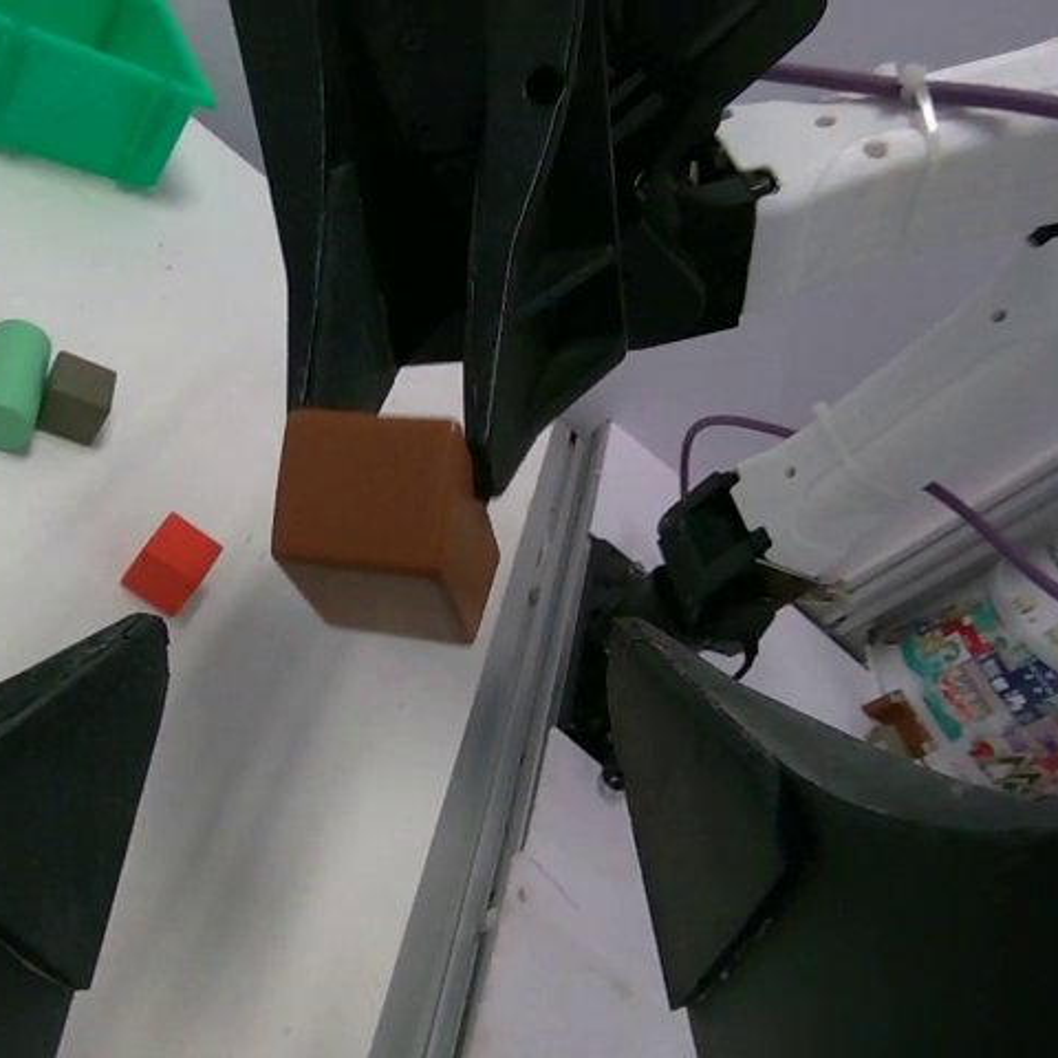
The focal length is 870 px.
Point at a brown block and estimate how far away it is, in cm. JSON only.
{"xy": [382, 534], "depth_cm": 13.8}
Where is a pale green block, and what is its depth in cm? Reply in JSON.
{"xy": [5, 397], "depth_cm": 38.5}
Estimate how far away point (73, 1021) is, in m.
0.110
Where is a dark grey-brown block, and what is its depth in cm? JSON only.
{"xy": [80, 391], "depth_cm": 41.2}
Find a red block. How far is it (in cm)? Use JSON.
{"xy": [173, 563], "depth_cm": 38.6}
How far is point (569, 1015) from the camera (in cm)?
40.3
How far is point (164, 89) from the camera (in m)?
0.531
